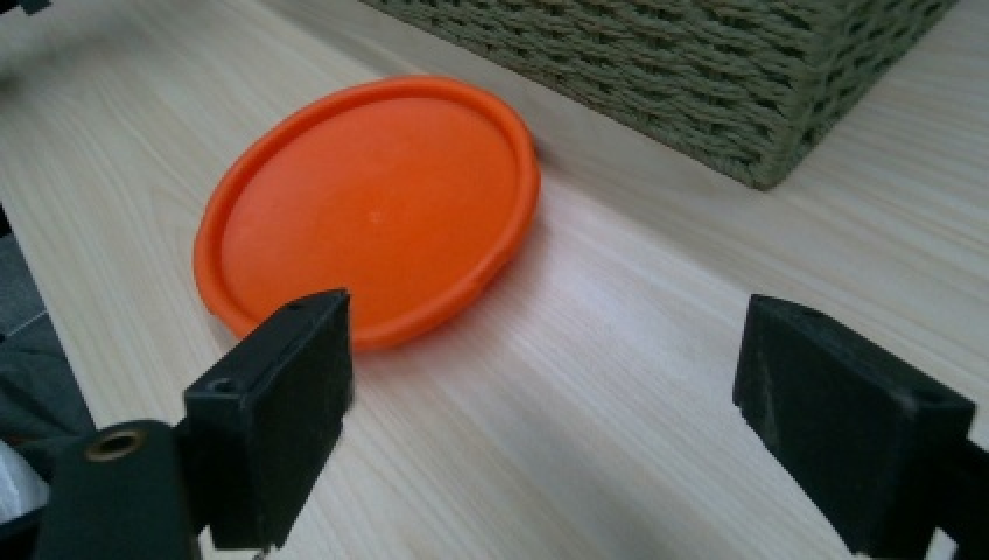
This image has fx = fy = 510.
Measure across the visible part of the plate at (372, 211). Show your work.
Physical size ≈ 14.6 cm
Opposite edges: (203, 300), (530, 136)
Size in the image = √((530 − 203)² + (300 − 136)²) = 366 px
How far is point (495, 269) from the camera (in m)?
0.18
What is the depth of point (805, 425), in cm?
7.9
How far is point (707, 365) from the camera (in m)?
0.17
